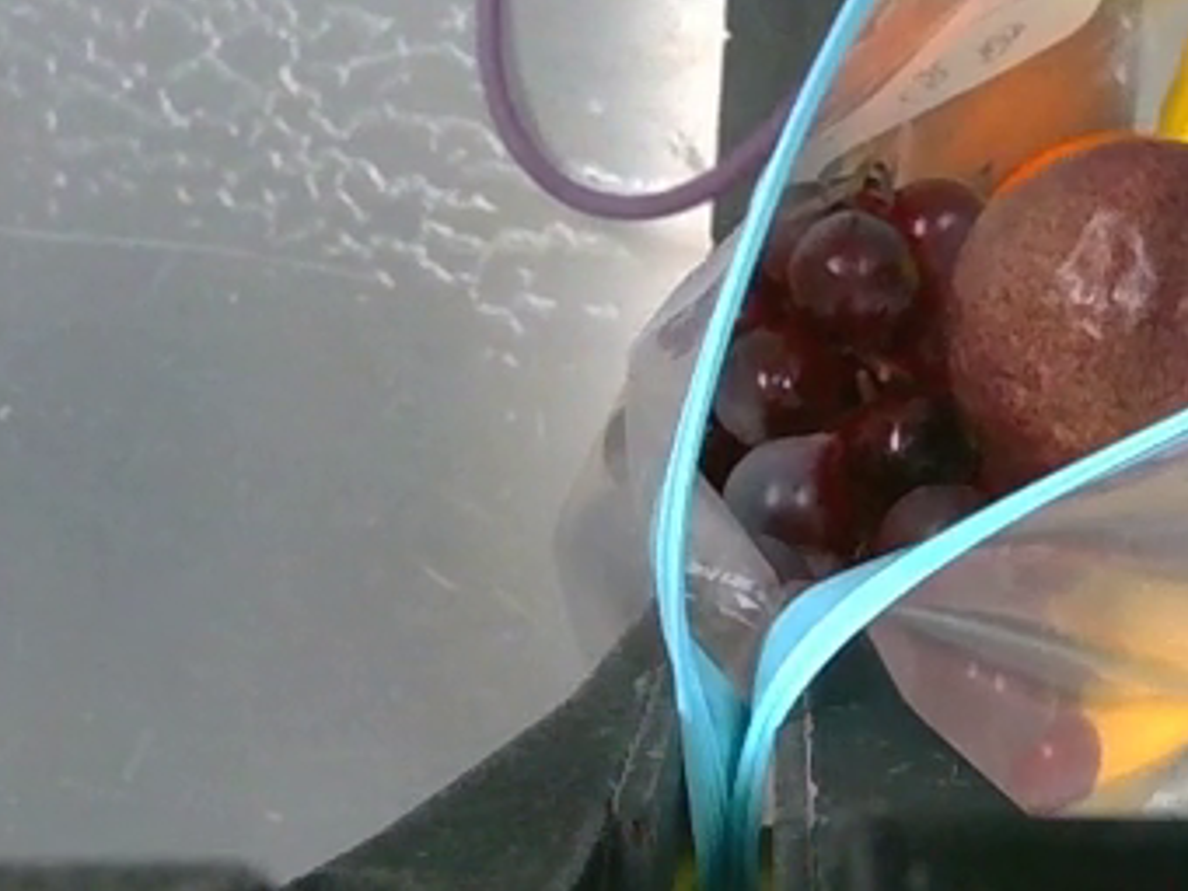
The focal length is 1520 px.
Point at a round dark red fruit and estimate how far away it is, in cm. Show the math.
Pixel: (857, 281)
Endpoints: (807, 230), (901, 324)
Apparent span = sqrt((901 - 807)**2 + (324 - 230)**2) = 133 px
True span ~ 1.7 cm
Distance from the camera = focal length * true span / apparent span = 1520 * 1.7 / 133 = 19.4 cm
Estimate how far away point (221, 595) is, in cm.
48.1
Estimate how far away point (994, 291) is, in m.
0.193
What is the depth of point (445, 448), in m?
0.465
